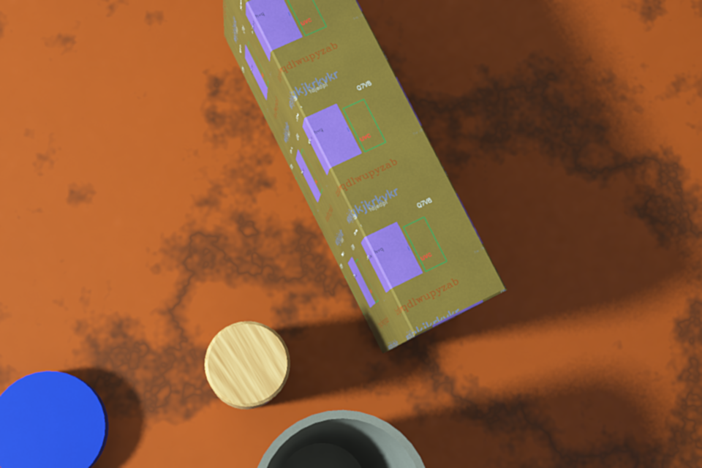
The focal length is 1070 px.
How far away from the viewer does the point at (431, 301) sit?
approximately 41.0 cm
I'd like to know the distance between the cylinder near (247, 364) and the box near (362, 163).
approximately 9.4 cm
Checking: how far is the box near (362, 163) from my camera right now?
approximately 41.7 cm
